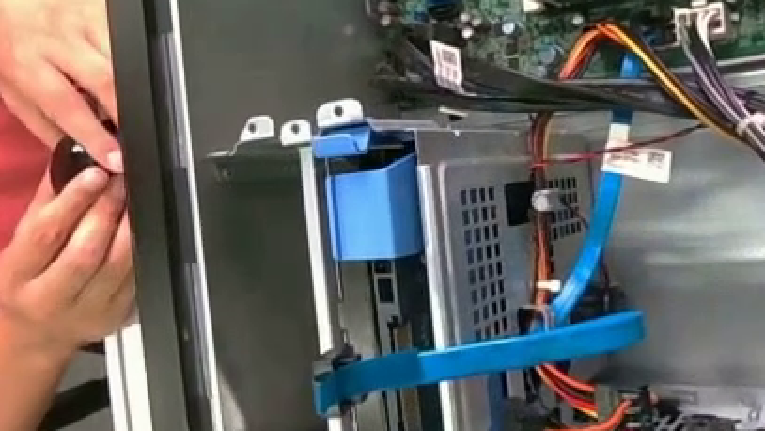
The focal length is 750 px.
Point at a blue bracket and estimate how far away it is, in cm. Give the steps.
Pixel: (604, 334)
Opposite edges: (314, 393), (643, 322)
Span in pixels = sqrt((643 - 314)^2 + (393 - 322)^2) = 337 px
Actual span: about 8.6 cm
Distance from the camera = focal length * actual span / span in pixels = 750 * 8.6 / 337 = 19.1 cm
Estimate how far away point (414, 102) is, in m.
0.376
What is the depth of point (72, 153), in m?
0.464
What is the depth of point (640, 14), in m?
0.296
